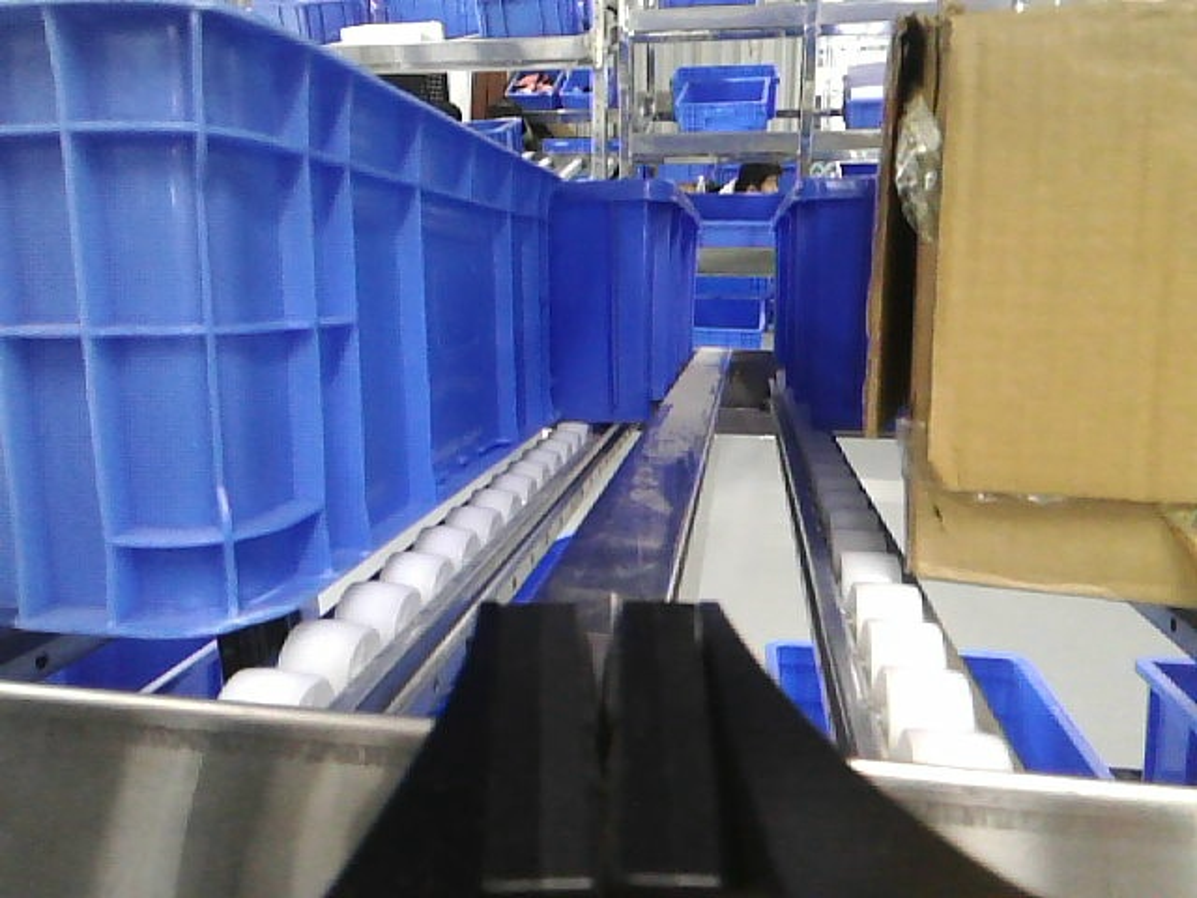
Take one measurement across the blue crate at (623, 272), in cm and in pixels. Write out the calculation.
Actual span ≈ 16.3 cm
Edges: (623, 182), (623, 420)
Apparent span = 420 - 182 = 238 px
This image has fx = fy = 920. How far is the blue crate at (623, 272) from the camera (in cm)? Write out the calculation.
Distance from the camera = focal length · actual span / apparent span = 920 · 16.3 / 238 = 63.0 cm
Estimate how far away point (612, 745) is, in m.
0.085
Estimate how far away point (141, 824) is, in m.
0.186
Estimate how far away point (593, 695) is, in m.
0.093
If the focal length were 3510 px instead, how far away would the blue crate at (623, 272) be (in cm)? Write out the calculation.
Distance from the camera = focal length · actual span / apparent span = 3510 · 16.3 / 238 = 240.4 cm
